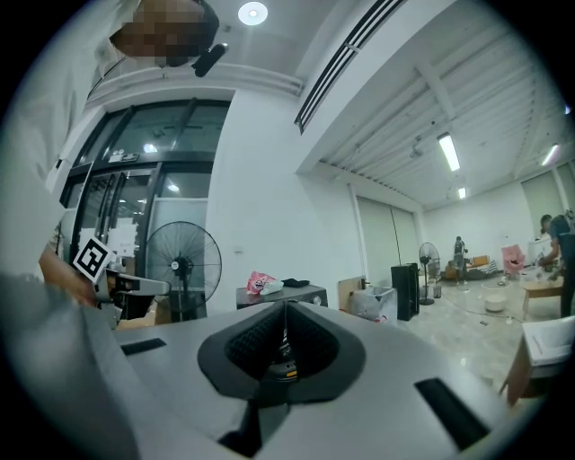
How much deeper does the spot at pixel [369, 215] sit in the image than the spot at pixel [290, 205]? Answer: Roughly 0.95 meters.
1.1 meters: is the spot at pixel [227, 251] farther than that from the camera? (Y/N) Answer: Y.
Which is nearer to us in this shot, the spot at pixel [323, 267] or the spot at pixel [390, 252]? Answer: The spot at pixel [323, 267].
For this image, determine the depth of the spot at pixel [197, 140]. Answer: Roughly 1.86 meters.
how far away is the spot at pixel [238, 163] from the camera in this shot Answer: Roughly 1.68 meters.
Measure how far the spot at pixel [290, 205] and the spot at pixel [227, 251] are from each other. Answer: Roughly 1.01 meters.
Between the spot at pixel [369, 215] and the spot at pixel [323, 267], how far is it? Answer: Roughly 1.87 meters.
